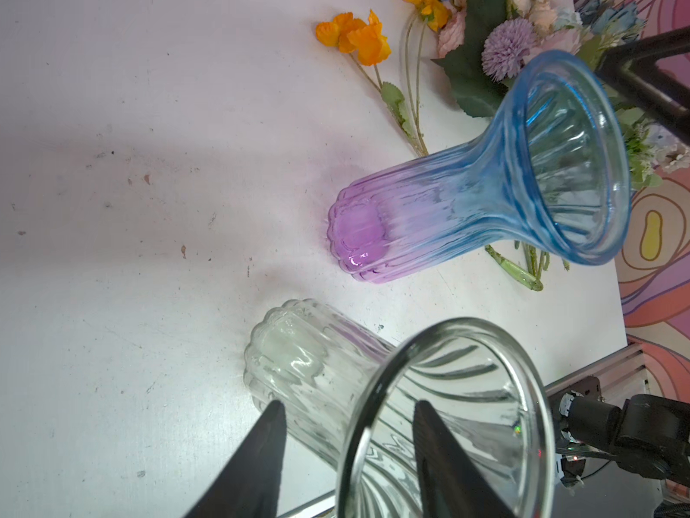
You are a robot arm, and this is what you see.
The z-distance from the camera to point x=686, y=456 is 32cm.
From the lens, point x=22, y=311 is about 21cm away.
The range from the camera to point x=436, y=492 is 7cm.
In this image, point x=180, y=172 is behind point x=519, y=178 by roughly 14cm.
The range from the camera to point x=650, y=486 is 56cm.
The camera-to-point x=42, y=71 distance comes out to 22cm.
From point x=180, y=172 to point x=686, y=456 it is 60cm.
